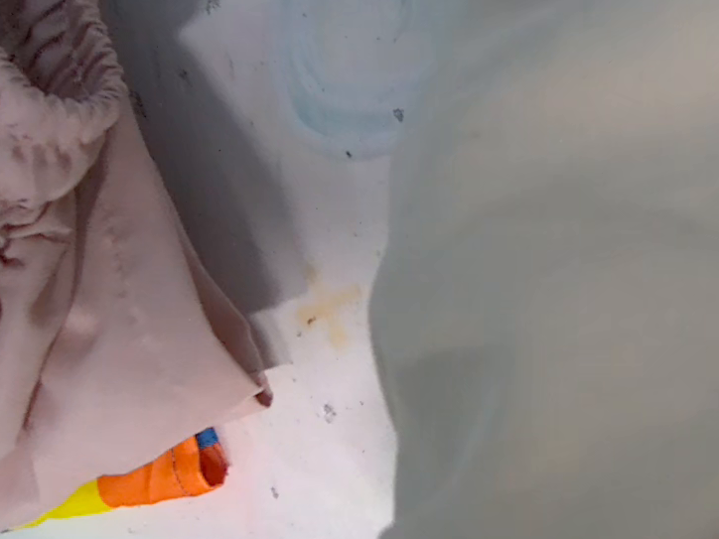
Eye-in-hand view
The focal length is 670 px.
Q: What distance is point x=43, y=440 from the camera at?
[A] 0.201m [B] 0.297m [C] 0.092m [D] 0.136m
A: [A] 0.201m
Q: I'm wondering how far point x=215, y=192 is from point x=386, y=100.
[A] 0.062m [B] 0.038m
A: [A] 0.062m
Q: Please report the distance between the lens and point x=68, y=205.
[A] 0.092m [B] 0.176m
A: [B] 0.176m
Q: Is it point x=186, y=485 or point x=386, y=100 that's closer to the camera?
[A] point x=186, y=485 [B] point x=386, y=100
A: [B] point x=386, y=100
